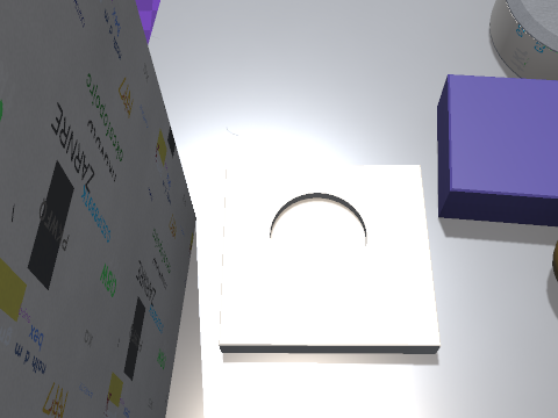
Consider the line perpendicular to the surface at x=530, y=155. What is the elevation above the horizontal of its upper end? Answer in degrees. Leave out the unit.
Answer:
90
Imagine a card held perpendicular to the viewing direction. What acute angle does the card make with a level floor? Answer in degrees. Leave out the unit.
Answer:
27
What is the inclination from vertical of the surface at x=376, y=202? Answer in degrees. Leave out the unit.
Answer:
90
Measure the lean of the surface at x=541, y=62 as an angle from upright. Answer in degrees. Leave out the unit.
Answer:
0
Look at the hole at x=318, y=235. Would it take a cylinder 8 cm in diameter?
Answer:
no
